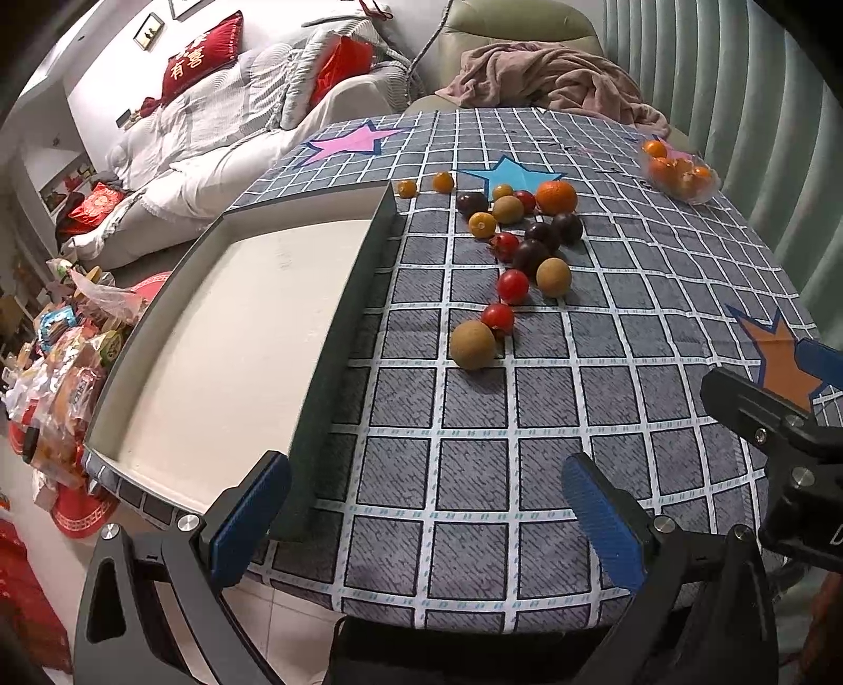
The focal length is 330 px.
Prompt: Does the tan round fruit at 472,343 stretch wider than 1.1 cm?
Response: Yes.

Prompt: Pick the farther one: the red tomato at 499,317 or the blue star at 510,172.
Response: blue star

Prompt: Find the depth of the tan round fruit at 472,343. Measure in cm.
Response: 17.0

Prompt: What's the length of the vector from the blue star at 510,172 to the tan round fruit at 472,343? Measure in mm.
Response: 269

